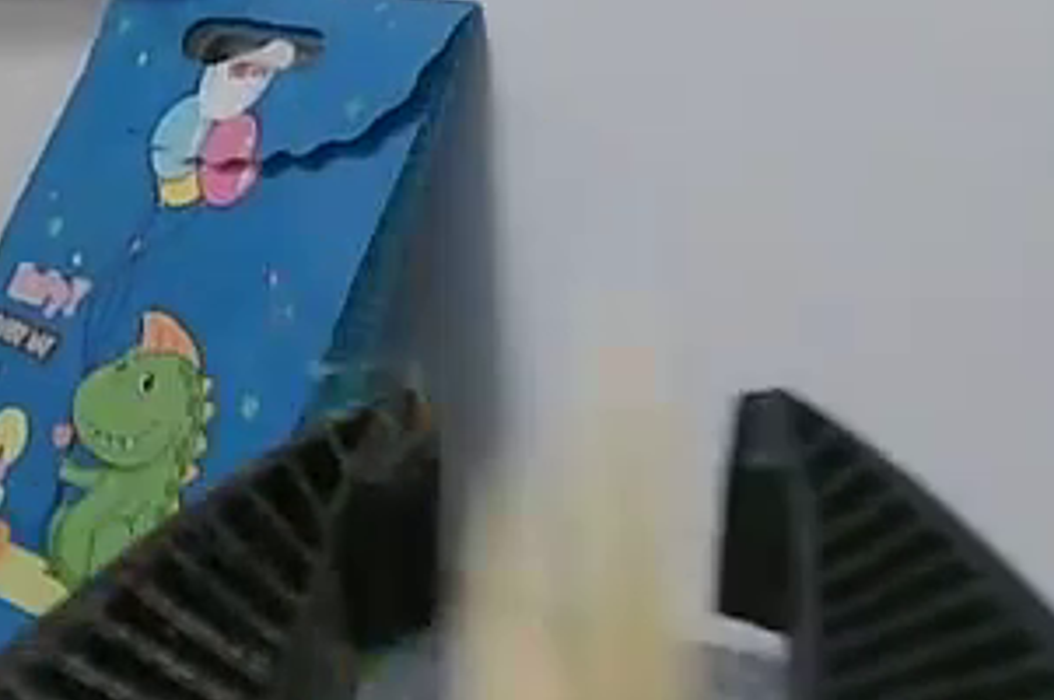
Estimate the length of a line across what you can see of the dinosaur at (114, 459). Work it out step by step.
Real size ≈ 7.8 cm
Edges: (49, 528), (199, 370)
Apparent size = √((199 - 49)² + (528 - 370)²) = 218 px
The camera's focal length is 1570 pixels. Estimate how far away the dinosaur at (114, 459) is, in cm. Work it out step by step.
Distance from the camera = focal length · real size / apparent size = 1570 · 7.8 / 218 = 56.2 cm
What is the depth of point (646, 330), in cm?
54.1
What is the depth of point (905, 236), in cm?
48.0
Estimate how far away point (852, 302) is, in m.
0.493
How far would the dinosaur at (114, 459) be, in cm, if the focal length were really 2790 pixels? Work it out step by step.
Distance from the camera = focal length · real size / apparent size = 2790 · 7.8 / 218 = 99.8 cm
